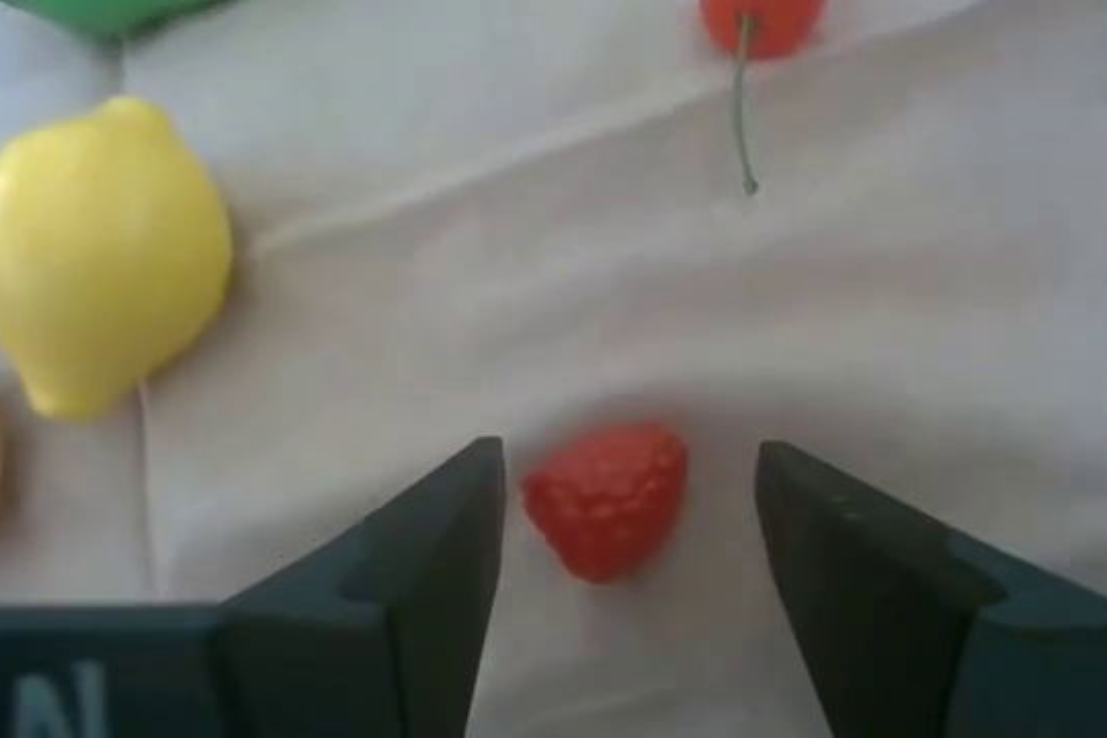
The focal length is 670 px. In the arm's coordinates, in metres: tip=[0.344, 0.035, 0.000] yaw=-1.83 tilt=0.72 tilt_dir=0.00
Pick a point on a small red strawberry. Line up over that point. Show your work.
Small red strawberry: pixel (609, 499)
Spot straight below the gripper: (638, 482)
Offset right in the picture ≈ -0.004 m
Offset up in the picture ≈ -0.003 m
Picture right, in the arm's axes = (cos(yaw), sin(yaw)) = (cos(-1.83), sin(-1.83)) = (-0.256, -0.967)
Picture up, in the arm's axes = (-sin(yaw), cos(yaw)) = (0.967, -0.256)
Move = offset right × picture right + offset up × picture up = -0.004 × (-0.256, -0.967) + (-0.003) × (0.967, -0.256) = (-0.002, 0.005) m
New position = tip + move = (0.344, 0.035) + (-0.002, 0.005) = (0.342, 0.040) m
Distance to move = √((-0.002)² + 0.005²) = 0.005 m
Lined up before the move (within 0.02 m)? 0.005 < 0.02, so yes
